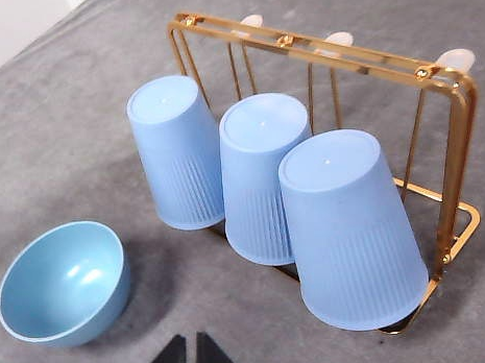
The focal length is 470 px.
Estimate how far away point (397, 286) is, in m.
0.275
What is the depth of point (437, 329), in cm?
33.0
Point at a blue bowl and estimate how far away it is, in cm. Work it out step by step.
Position in the image: (64, 284)
Endpoints: (0, 284), (130, 284)
Size in the image = 130 - 0 = 130 px
Actual size ~ 11.9 cm
Distance = focal length * actual size / size in the image = 470 * 11.9 / 130 = 43.0 cm
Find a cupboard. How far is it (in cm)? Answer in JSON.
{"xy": [457, 147], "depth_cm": 25.0}
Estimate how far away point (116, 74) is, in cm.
67.9
